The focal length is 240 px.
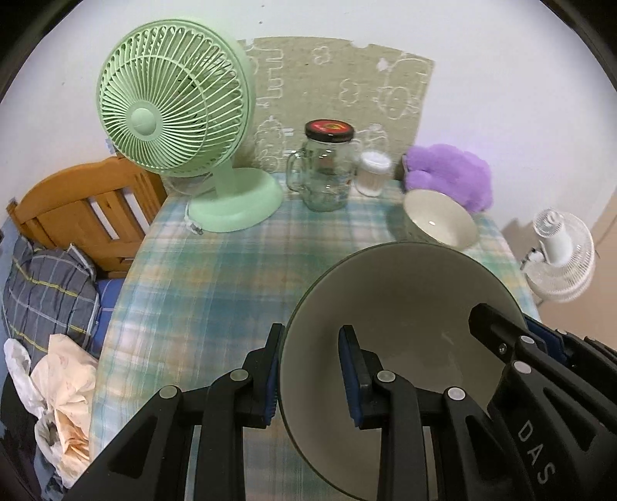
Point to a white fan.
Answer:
(558, 251)

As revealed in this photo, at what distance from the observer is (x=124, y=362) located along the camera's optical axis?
214 millimetres

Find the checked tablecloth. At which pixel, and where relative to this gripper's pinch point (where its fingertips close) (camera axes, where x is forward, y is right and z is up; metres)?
(216,278), offset (0.169, -0.126, 0.023)

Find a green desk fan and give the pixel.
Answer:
[173,100]

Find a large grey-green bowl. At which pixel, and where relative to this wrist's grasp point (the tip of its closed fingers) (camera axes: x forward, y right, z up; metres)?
[405, 308], offset (0.000, 0.056, 0.011)

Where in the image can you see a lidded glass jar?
(326,173)

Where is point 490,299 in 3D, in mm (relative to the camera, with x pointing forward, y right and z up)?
(100, 96, -16)

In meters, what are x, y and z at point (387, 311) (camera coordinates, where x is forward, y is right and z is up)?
(0.131, 0.044, -0.025)

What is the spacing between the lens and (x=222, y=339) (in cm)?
25.0

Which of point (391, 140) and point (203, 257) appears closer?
point (203, 257)

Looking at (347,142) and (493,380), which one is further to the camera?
(347,142)

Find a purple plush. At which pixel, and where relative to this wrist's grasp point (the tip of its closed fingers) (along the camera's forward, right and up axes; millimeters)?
(451, 177), offset (239, 266, 208)

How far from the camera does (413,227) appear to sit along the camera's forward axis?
0.936 feet

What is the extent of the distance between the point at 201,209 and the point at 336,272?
12.96 inches

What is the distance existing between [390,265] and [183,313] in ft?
0.841

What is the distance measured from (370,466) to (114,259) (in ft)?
2.997

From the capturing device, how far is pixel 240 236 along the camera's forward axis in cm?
34.5

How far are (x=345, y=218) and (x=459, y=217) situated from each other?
0.188 metres

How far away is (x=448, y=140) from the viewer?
1.257 ft

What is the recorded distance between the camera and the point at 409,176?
1.305 feet

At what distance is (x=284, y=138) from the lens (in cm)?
40.2

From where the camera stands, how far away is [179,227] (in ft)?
1.162

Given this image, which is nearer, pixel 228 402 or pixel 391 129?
pixel 228 402
